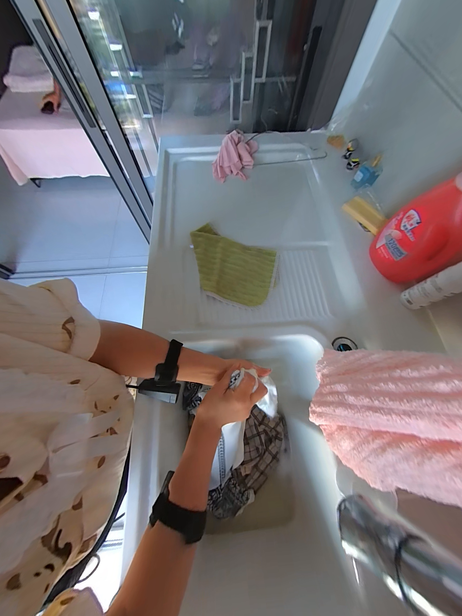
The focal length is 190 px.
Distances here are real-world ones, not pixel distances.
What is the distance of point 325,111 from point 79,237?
214.2 centimetres

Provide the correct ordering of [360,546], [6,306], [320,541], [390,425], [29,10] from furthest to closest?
[29,10], [320,541], [390,425], [6,306], [360,546]

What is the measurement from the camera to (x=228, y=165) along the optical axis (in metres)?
0.615

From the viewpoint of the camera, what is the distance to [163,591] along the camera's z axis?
0.200m

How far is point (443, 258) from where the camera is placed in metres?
0.380

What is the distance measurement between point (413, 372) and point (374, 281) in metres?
0.381

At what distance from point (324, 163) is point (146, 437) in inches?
35.22

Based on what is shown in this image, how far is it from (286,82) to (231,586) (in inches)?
48.24

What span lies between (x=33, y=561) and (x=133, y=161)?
40.95 inches

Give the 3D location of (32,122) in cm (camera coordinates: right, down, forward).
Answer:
(-130.9, -122.6, 128.8)

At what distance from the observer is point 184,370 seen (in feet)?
1.109

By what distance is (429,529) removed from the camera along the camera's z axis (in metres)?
0.250

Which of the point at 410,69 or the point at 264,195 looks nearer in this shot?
the point at 410,69

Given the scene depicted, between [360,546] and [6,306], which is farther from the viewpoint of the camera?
[6,306]

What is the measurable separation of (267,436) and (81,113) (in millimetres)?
1166

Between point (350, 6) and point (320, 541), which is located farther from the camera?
point (350, 6)

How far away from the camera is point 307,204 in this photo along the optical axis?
73.9 centimetres

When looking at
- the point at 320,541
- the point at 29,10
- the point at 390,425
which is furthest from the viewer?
the point at 29,10

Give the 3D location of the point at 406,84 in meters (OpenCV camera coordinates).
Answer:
(0.431, -0.549, 0.480)

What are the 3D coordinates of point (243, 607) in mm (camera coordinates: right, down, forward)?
(20, 494, 321)

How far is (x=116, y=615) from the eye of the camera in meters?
0.191

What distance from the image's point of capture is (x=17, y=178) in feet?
5.183

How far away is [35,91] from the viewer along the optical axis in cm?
134.3
